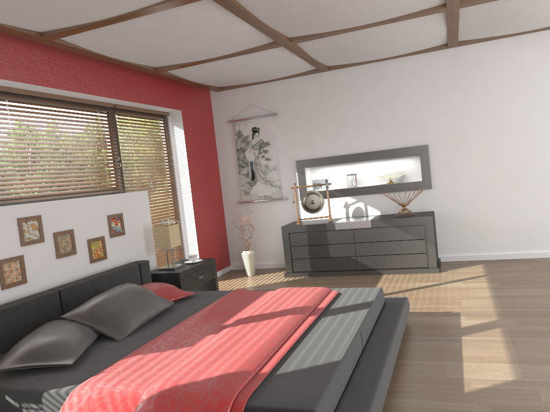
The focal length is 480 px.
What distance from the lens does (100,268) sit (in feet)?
13.2

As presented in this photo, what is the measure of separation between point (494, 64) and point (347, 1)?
2.71 meters

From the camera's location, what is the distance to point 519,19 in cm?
415

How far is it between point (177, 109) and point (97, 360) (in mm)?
3587

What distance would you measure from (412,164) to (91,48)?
12.5 feet

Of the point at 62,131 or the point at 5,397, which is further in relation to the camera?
the point at 62,131

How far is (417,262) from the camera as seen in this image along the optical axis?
5101mm

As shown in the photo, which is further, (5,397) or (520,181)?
(520,181)

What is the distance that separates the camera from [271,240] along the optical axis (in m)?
6.27

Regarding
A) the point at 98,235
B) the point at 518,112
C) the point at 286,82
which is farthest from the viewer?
the point at 286,82

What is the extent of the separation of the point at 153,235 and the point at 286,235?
5.19 feet

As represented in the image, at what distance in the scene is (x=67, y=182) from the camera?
13.8 ft

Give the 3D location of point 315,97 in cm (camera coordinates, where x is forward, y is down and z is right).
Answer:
(589, -134, 50)

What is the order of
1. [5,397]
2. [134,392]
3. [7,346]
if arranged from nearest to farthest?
[134,392] < [5,397] < [7,346]

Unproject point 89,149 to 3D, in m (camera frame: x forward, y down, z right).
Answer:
(4.51, -0.53, -1.75)

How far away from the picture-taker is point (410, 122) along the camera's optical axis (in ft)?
18.1

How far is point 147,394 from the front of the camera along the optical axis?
201 cm

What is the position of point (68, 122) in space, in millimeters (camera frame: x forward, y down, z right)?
(4282, -751, -1857)

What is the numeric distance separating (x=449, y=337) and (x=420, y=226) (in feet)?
6.62

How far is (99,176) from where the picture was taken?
4600 millimetres

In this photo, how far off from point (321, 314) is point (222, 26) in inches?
86.8

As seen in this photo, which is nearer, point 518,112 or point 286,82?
point 518,112

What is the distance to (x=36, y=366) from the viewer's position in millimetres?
2474
